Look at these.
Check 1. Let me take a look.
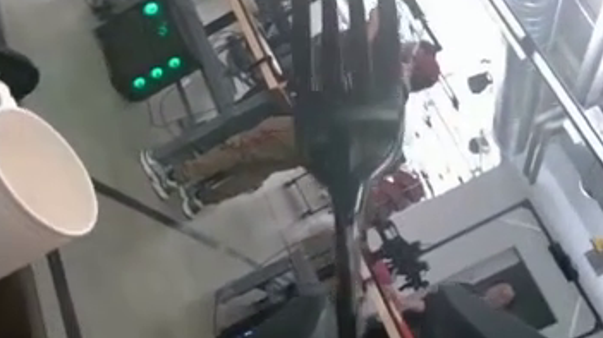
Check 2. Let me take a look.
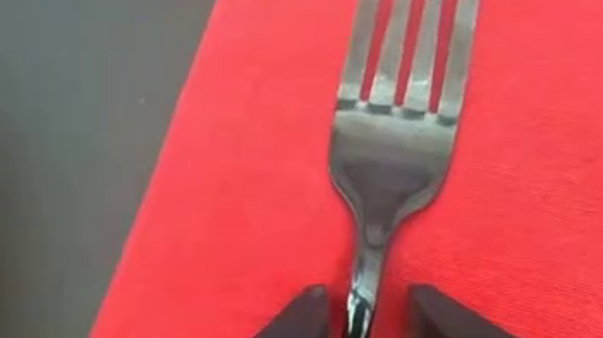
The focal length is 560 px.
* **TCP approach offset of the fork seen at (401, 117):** 2 cm
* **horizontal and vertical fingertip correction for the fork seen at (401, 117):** right: 0 cm, then up: 4 cm
